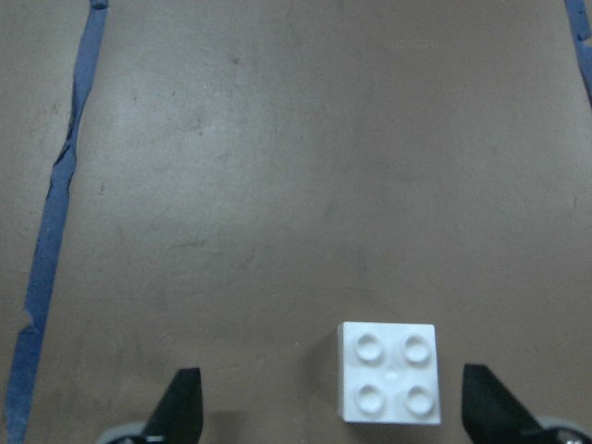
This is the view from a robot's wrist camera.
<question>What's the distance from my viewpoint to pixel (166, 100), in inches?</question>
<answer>7.8</answer>
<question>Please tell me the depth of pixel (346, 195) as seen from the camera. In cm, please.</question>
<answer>18.5</answer>
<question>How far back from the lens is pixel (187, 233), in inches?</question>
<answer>7.0</answer>
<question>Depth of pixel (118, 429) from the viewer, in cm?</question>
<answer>15.6</answer>
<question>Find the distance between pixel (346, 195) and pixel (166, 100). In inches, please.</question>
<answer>3.7</answer>
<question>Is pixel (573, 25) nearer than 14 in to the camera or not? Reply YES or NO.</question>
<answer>YES</answer>
